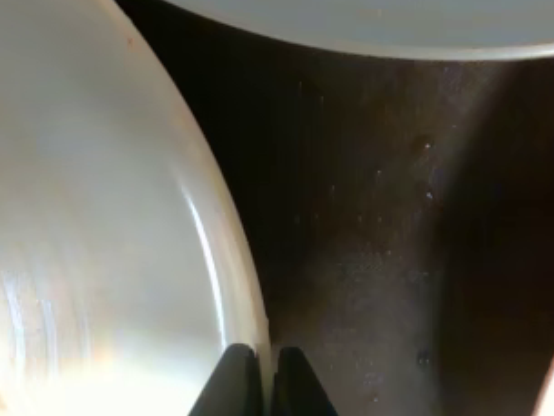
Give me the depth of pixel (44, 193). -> 11.2 cm.
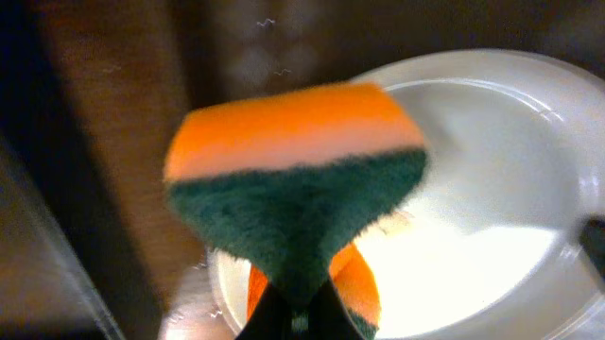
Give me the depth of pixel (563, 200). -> 14.3 cm.
